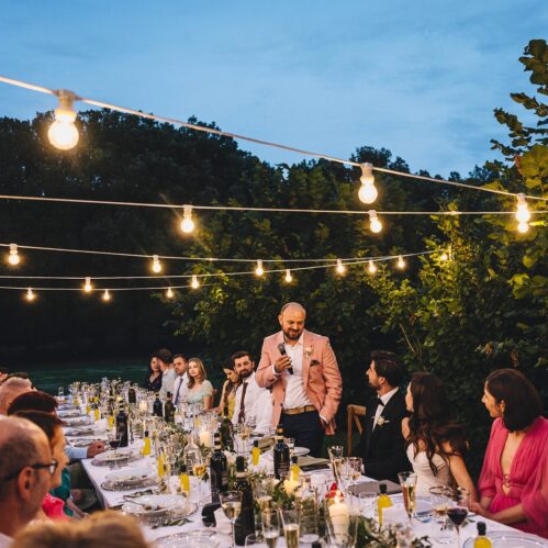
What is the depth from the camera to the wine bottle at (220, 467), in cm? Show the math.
Opposite edges: (215, 433), (218, 502)
Real size across the view ≈ 34.0 cm
Apparent size = √((218 − 215)² + (502 − 433)²) = 69 px
Focal length ≈ 600 px
Distance = focal length × real size ÷ apparent size = 600 × 34.0 ÷ 69 = 295.7 cm
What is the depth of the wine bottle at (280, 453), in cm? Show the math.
Opposite edges: (280, 427), (282, 479)
Real size across the view ≈ 26.5 cm
Apparent size = √((282 − 280)² + (479 − 427)²) = 52 px
Distance = focal length × real size ÷ apparent size = 600 × 26.5 ÷ 52 = 305.8 cm
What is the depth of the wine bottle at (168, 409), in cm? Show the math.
Opposite edges: (169, 393), (169, 422)
Real size across the view ≈ 26.1 cm
Apparent size = 422 − 393 = 29 px
Distance = focal length × real size ÷ apparent size = 600 × 26.1 ÷ 29 = 540.0 cm
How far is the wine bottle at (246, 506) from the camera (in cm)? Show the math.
Opposite edges: (243, 456), (243, 545)
Real size across the view ≈ 35.3 cm
Apparent size = 545 − 456 = 89 px
Distance = focal length × real size ÷ apparent size = 600 × 35.3 ÷ 89 = 238.0 cm
